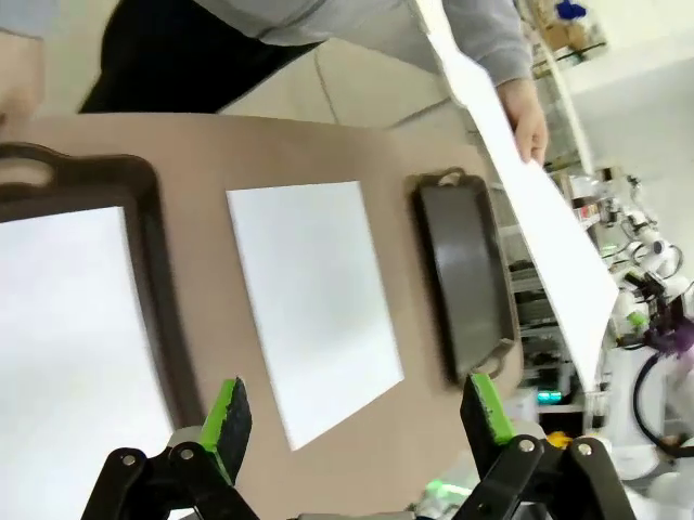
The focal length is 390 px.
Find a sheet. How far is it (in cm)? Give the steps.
Pixel: (305, 243)
Edges: (291, 186), (345, 417)
Span in pixels = sqrt((345 - 291)^2 + (417 - 186)^2) = 237 px
Physical span ≈ 29.6 cm
Depth = focal length * physical span / span in pixels = 390 * 29.6 / 237 = 48.7 cm
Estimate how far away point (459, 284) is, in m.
0.714
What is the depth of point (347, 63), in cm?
208.2
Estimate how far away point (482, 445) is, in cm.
10.9
